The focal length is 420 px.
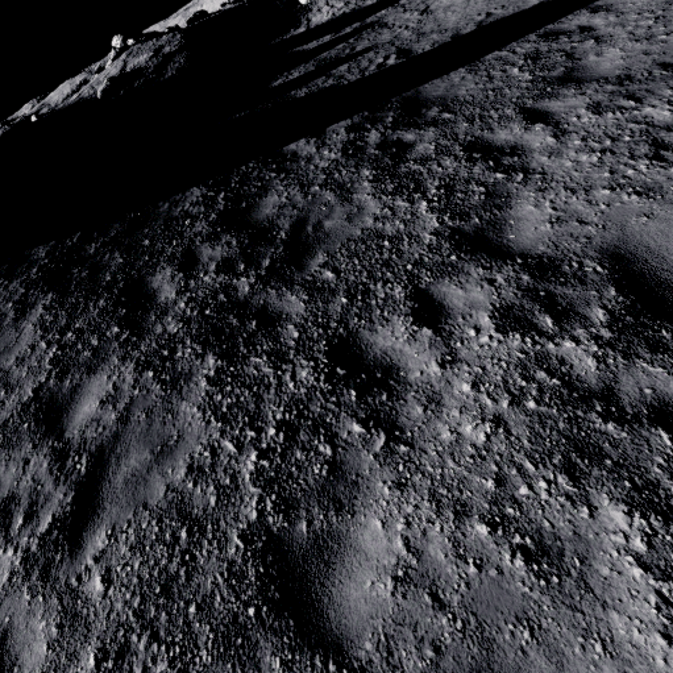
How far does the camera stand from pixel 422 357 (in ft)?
14.1

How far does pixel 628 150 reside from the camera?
5346 mm

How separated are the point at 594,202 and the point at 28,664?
7130 mm

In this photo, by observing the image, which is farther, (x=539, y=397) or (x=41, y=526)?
(x=41, y=526)

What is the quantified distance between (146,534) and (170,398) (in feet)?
5.06

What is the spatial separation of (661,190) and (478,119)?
326cm

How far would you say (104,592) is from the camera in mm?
3586

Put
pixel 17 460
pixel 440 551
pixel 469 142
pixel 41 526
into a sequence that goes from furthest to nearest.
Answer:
pixel 469 142 → pixel 17 460 → pixel 41 526 → pixel 440 551

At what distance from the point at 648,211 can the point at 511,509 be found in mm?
3559

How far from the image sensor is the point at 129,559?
12.2 ft

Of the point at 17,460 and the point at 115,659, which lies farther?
the point at 17,460

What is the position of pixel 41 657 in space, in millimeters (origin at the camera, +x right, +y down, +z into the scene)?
(-2472, 2686, 3387)

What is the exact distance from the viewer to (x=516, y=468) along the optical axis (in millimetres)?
3314

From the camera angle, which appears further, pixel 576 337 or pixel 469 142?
pixel 469 142

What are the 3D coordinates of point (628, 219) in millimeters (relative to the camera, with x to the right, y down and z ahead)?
(3063, -1234, 4617)

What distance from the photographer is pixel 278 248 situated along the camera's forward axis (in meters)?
6.32

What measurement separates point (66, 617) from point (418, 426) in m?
3.50

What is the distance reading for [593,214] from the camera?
4.84m

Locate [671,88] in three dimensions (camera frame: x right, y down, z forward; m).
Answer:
(4.45, -3.31, 5.89)

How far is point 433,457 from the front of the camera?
357 cm

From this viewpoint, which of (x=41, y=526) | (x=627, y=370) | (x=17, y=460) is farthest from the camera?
(x=17, y=460)

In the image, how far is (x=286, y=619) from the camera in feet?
10.1

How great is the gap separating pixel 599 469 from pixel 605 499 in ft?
0.72
